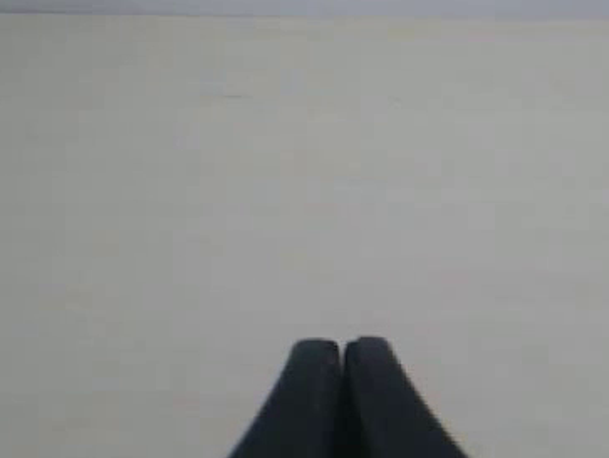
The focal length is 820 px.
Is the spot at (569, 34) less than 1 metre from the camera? Yep
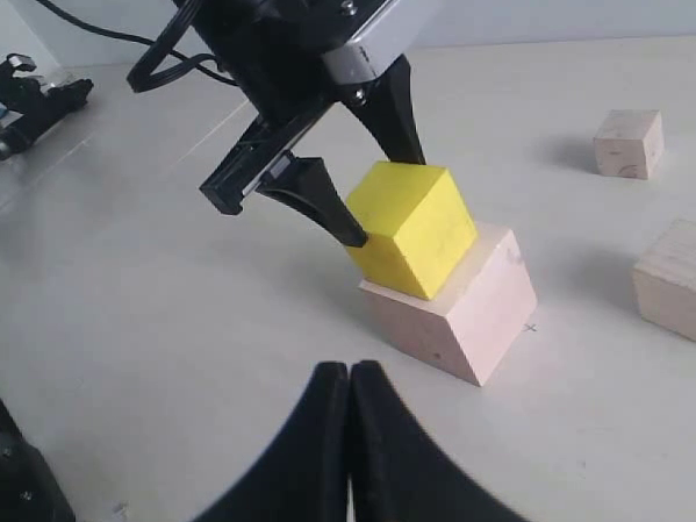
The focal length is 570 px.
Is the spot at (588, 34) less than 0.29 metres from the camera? Nope
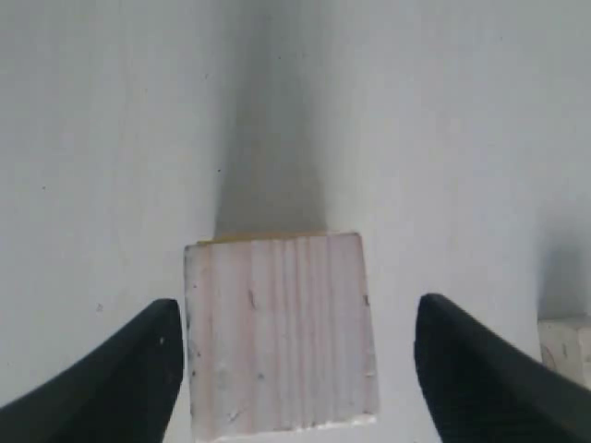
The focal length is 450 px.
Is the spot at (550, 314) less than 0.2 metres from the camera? Nope
